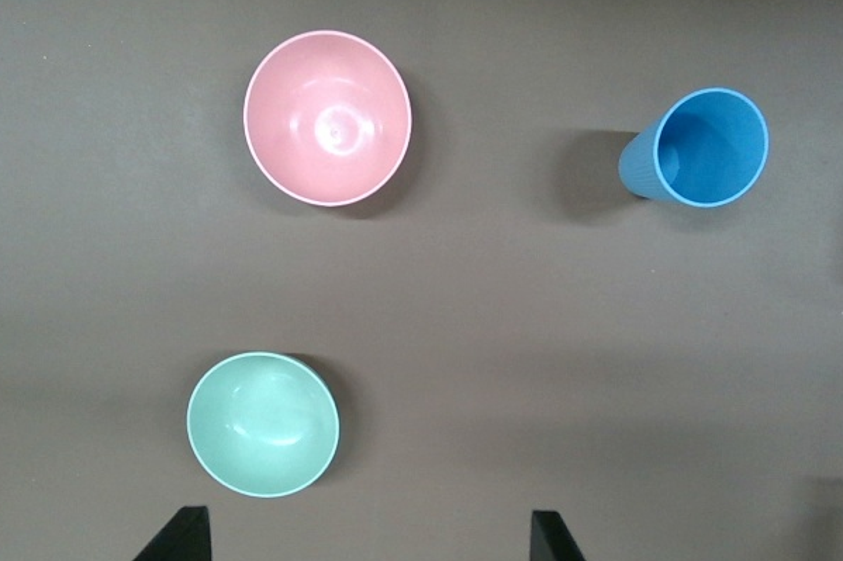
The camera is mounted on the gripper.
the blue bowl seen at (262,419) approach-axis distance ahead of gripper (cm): 35.8
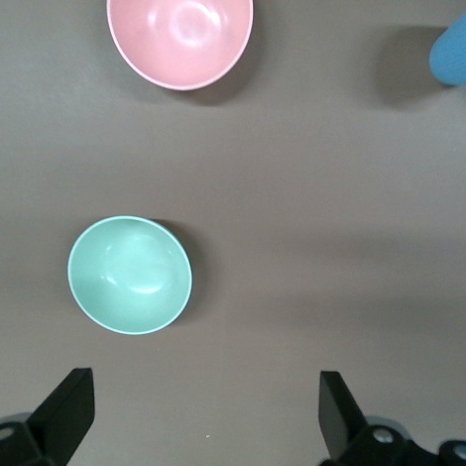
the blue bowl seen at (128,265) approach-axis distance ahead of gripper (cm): 29.6
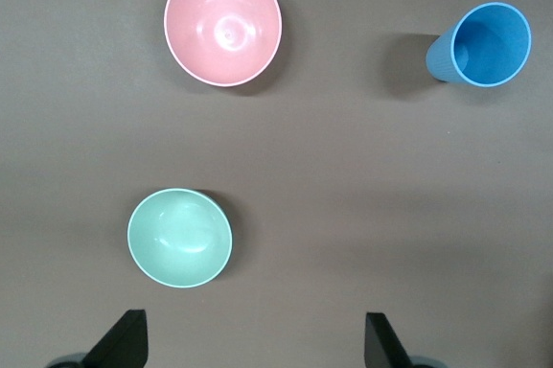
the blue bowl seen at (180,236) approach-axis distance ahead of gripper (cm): 35.6
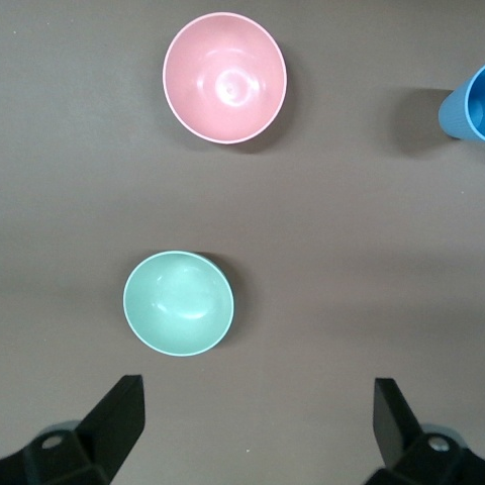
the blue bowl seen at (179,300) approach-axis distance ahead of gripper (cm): 35.5
